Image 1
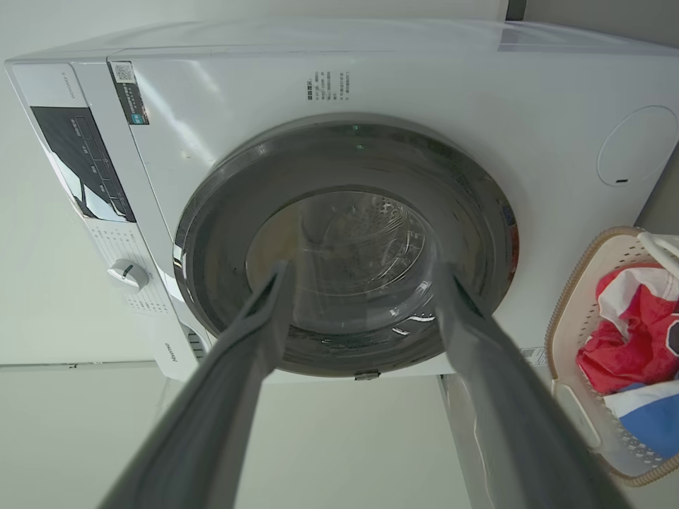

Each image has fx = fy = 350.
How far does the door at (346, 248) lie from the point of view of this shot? about 58.2 cm
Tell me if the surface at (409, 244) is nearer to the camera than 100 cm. yes
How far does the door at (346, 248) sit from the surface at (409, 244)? about 10.6 cm
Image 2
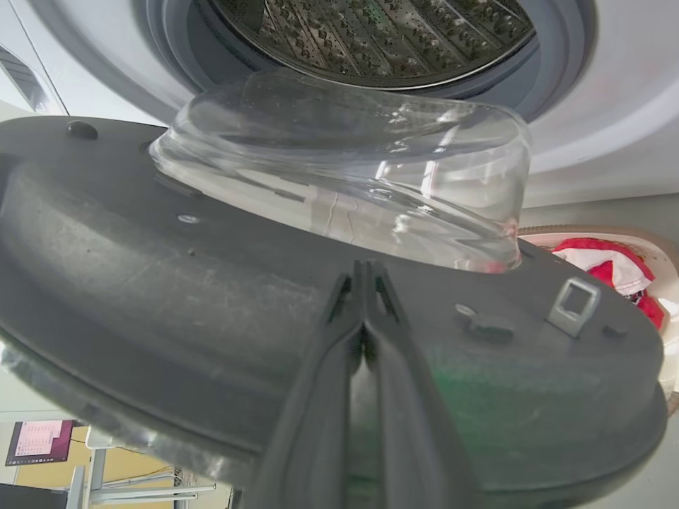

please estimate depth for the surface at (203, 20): about 29.0 cm
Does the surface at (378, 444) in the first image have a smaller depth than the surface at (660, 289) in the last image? no
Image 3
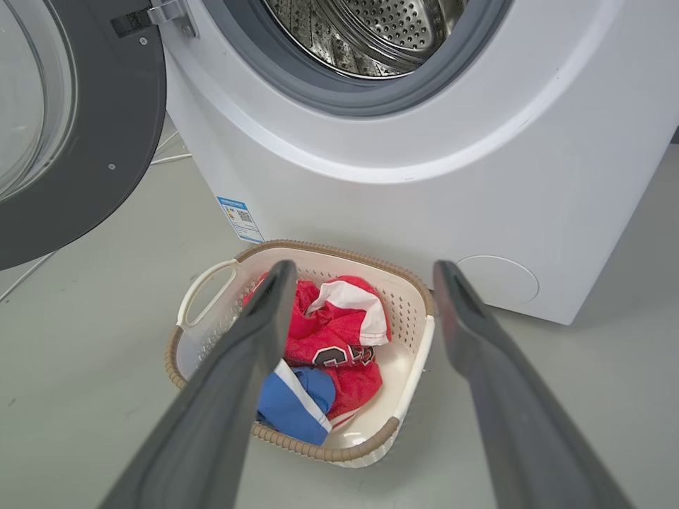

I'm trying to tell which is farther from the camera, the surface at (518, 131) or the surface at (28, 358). the surface at (28, 358)
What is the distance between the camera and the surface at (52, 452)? about 53.3 cm
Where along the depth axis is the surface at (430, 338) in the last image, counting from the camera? about 36.3 cm
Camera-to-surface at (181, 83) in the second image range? about 33.9 cm
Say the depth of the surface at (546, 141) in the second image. about 36.1 cm
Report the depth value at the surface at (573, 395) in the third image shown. about 44.3 cm
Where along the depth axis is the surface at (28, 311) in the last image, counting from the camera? about 76.5 cm
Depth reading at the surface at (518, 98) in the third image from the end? about 38.8 cm
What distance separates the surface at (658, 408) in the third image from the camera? about 41.2 cm
